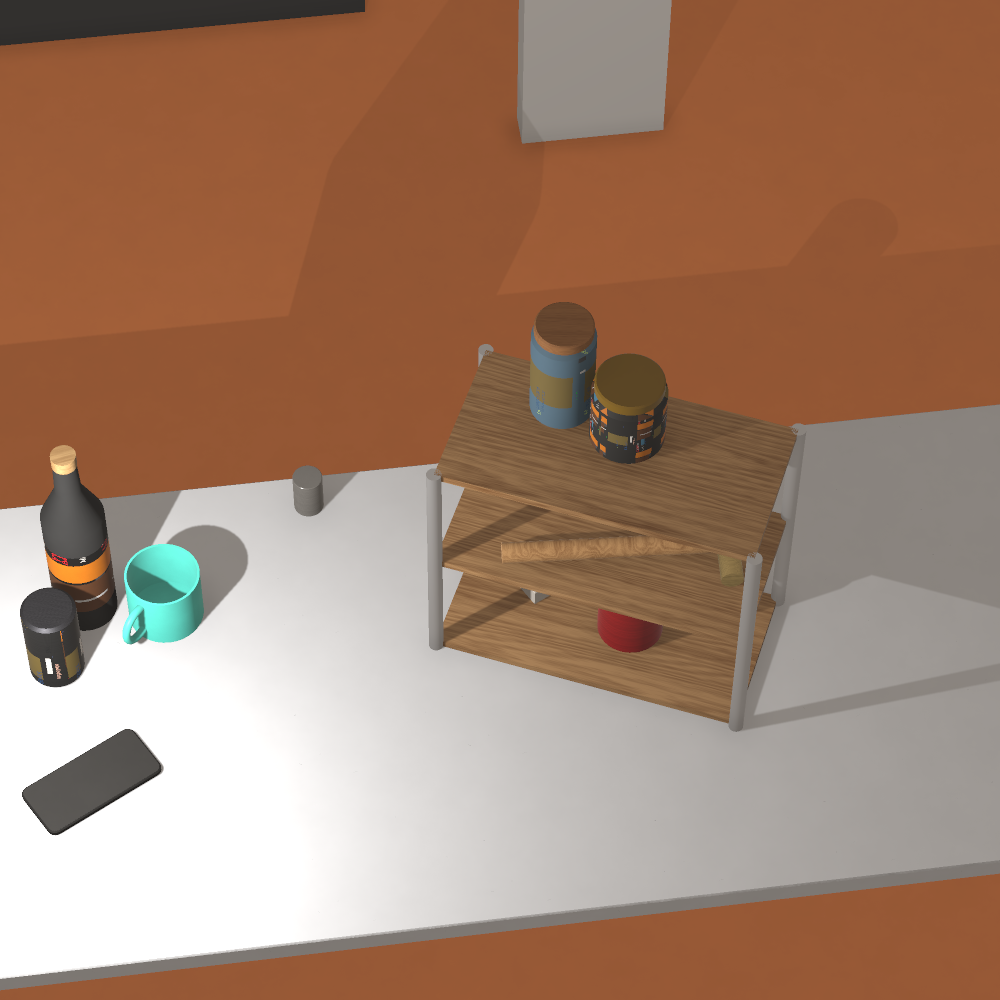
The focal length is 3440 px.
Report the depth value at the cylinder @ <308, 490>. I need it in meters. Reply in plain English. Measured from the camera, the cylinder @ <308, 490> is 4.23 metres away.
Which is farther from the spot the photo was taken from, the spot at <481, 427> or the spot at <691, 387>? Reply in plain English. When the spot at <481, 427> and the spot at <691, 387> are compared by camera distance, the farther is the spot at <691, 387>.
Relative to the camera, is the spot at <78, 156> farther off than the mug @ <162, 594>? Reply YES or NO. YES
